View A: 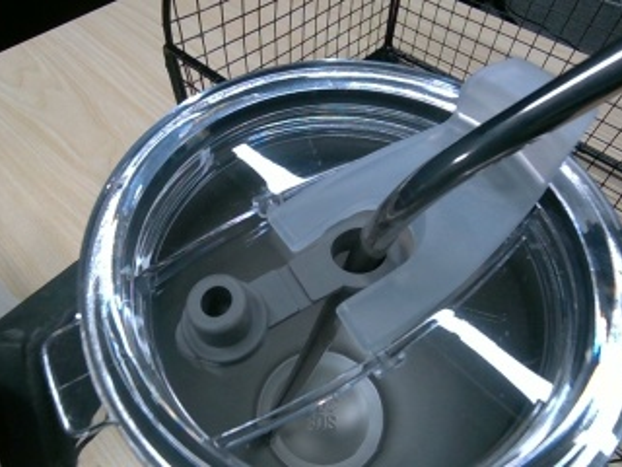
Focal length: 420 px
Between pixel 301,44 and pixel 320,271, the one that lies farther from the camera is pixel 301,44.
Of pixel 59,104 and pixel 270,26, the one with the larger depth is pixel 270,26.
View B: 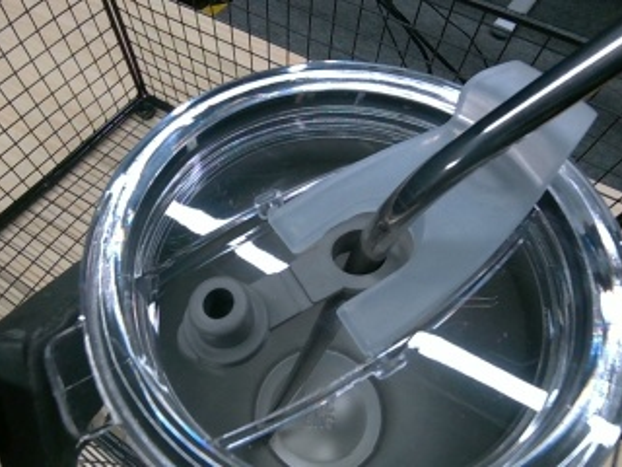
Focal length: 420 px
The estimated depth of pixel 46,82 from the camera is 13.5 inches.
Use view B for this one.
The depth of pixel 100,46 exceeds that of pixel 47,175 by 3.0 inches.
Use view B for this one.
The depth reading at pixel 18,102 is 13.2 inches.
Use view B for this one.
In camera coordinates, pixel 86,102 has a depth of 13.4 inches.
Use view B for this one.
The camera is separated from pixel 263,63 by 14.7 inches.
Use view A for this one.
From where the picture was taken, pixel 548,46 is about 15.0 inches away.
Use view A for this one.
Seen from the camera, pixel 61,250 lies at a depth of 10.1 inches.
